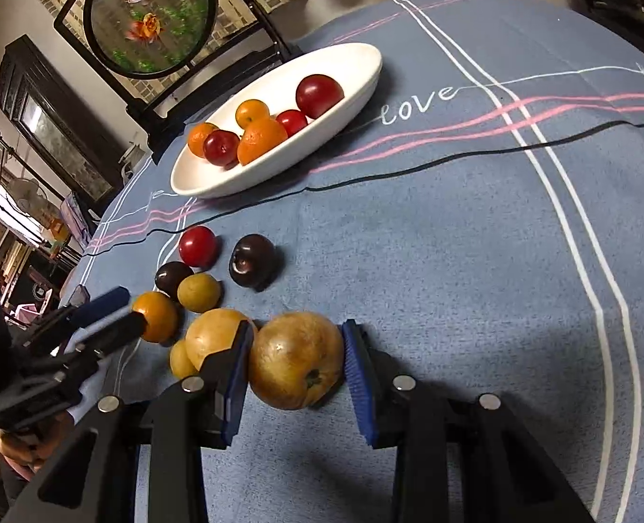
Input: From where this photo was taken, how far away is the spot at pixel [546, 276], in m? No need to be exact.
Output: 0.09
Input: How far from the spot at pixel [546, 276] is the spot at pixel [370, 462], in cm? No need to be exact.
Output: 10
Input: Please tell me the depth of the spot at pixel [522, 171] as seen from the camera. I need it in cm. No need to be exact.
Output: 12
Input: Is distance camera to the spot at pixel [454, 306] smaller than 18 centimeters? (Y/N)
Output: Y.
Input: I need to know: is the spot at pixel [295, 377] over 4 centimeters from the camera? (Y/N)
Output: Y.
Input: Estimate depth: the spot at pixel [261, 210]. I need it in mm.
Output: 210
